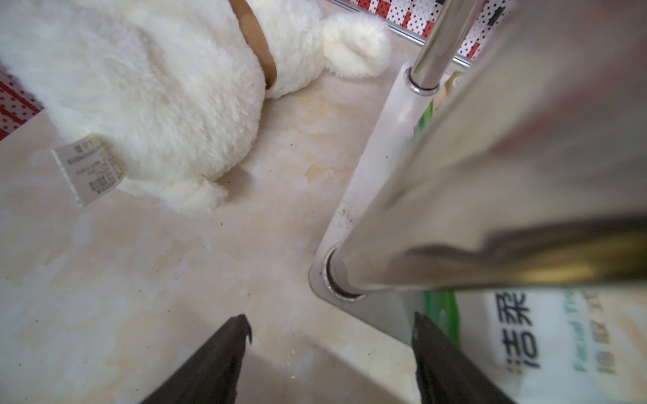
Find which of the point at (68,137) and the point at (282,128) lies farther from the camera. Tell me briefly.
The farther one is the point at (282,128).
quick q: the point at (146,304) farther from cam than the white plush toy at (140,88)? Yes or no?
yes
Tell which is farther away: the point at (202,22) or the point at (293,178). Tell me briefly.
The point at (293,178) is the farther one.
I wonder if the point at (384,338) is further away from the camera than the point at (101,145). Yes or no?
yes
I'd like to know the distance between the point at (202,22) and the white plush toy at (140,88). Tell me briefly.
Somewhere around 2.4 inches.
